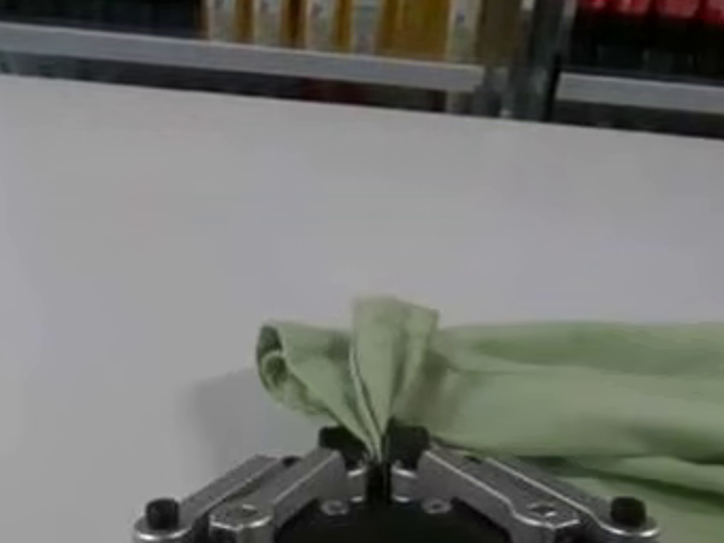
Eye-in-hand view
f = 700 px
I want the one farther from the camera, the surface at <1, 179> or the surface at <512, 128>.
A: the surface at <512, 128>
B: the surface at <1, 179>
A
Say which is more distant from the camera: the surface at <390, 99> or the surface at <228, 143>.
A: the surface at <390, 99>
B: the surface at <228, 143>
A
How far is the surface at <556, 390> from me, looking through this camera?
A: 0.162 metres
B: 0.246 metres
B
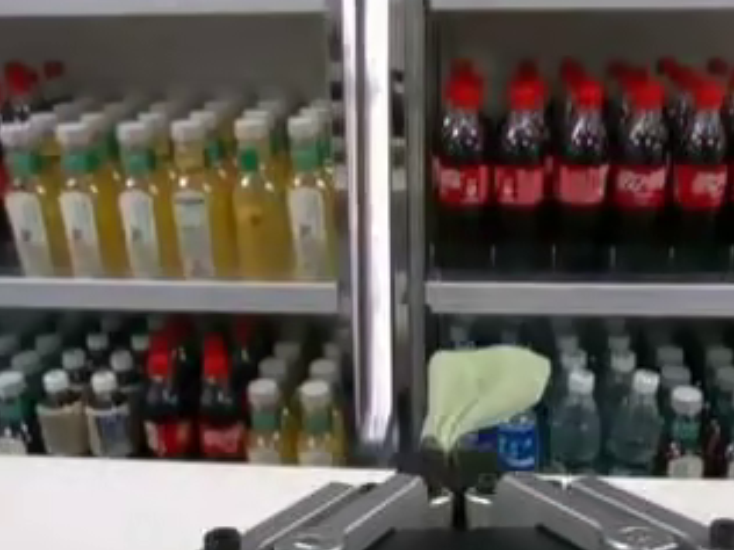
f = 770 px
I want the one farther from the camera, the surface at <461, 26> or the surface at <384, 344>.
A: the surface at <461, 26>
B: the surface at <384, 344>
A
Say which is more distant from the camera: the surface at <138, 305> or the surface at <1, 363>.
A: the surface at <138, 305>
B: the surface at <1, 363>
B
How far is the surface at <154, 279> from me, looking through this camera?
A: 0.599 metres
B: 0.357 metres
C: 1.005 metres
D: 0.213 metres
C
